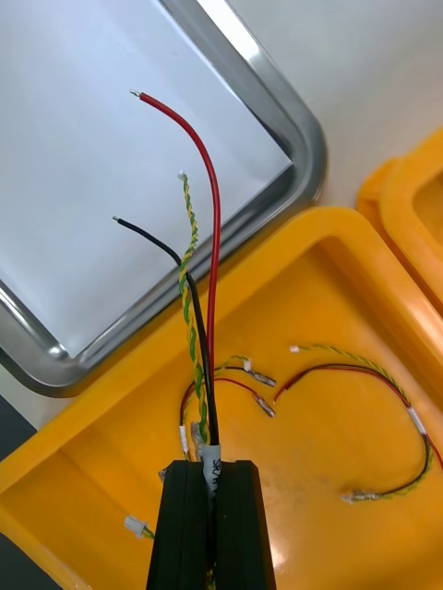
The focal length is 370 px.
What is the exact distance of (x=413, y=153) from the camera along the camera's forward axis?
0.165m

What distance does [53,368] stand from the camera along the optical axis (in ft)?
0.867

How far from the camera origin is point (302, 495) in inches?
11.50

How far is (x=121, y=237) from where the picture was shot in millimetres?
253

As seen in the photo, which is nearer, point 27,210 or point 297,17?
point 297,17

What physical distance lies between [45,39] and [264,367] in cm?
26.0

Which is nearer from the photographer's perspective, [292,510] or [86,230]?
[86,230]

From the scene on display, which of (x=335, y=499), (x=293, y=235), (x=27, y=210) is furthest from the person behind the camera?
(x=335, y=499)

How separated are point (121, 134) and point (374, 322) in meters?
0.212

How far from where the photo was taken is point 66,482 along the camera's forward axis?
0.292 m

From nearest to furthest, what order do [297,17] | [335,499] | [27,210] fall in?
1. [297,17]
2. [27,210]
3. [335,499]

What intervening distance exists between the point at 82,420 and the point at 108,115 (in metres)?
0.192

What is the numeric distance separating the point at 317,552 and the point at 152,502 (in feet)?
0.477

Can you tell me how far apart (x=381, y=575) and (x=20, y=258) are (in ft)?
1.281

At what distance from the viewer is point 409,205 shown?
171 mm

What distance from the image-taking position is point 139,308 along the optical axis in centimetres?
25.9

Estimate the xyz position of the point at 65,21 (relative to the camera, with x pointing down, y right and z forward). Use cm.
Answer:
(-16.8, -9.1, 22.1)

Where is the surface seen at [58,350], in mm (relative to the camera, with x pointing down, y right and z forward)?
(43, -118, 276)

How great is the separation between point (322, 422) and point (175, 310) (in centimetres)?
14.5

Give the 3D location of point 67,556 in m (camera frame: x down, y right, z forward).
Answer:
(0.187, -0.104, 0.256)

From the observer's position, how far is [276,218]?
213mm

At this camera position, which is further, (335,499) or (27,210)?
(335,499)

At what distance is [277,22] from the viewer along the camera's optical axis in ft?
0.707
